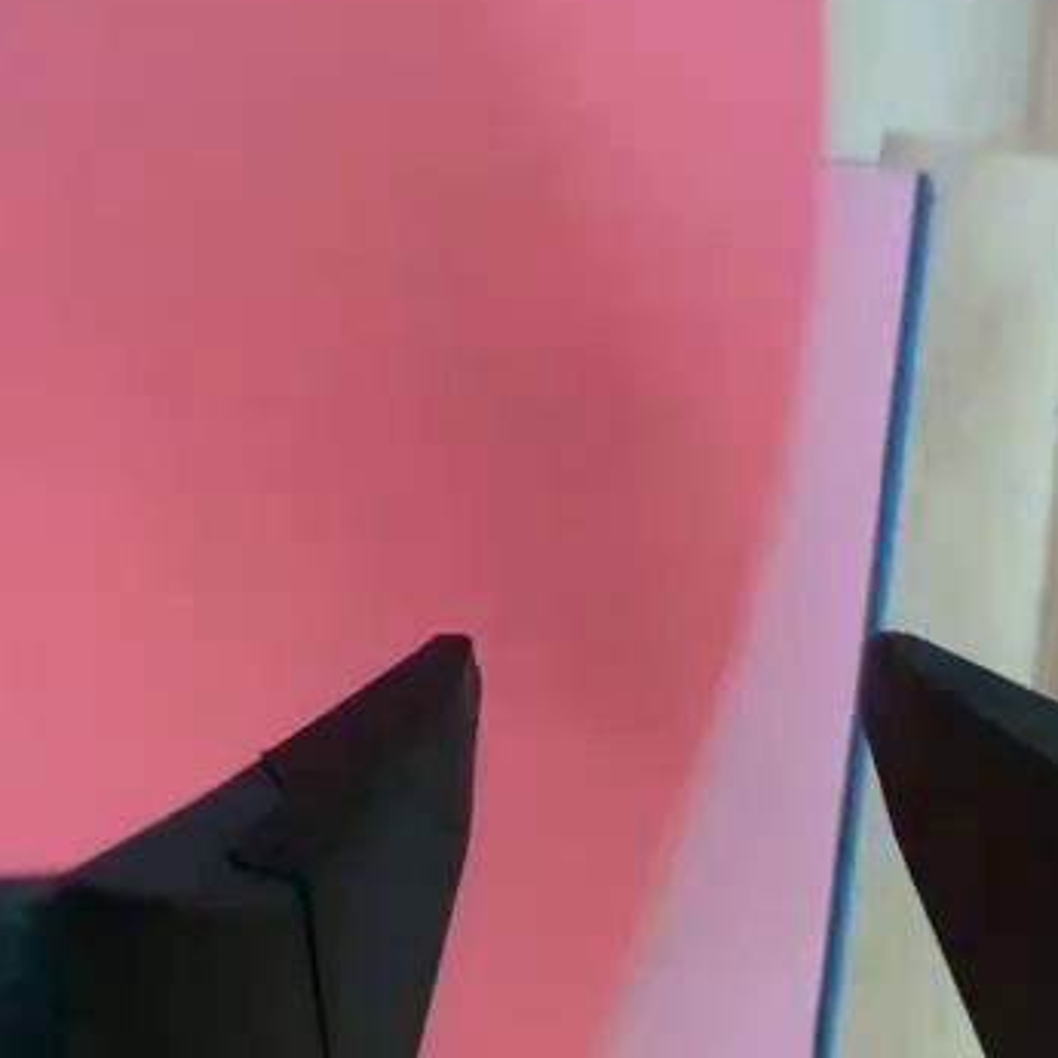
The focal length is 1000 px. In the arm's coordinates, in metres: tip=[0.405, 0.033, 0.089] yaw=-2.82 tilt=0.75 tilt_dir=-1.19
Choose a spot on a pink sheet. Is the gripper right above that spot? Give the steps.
Pink sheet: pixel (786, 844)
Spot straight below the gripper: (674, 784)
Gap right in the image ~ 0.020 m
Gap up in the image ~ -0.011 m
Image right, in the arm's axes = (cos(yaw), sin(yaw)) = (cos(-2.82), sin(-2.82)) = (-0.949, -0.316)
Image up, in the arm's axes = (-sin(yaw), cos(yaw)) = (0.316, -0.949)
Move = gap right * image right + gap up * image up = 0.020 * (-0.949, -0.316) + (-0.011) * (0.316, -0.949) = (-0.022, 0.004) m
Target = tip + move = (0.405, 0.033) + (-0.022, 0.004) = (0.383, 0.037) m
Distance to move = sqrt((-0.022)**2 + 0.004**2) = 0.022 m
Lined up (within 0.02 m)? 0.022 >= 0.02, so no
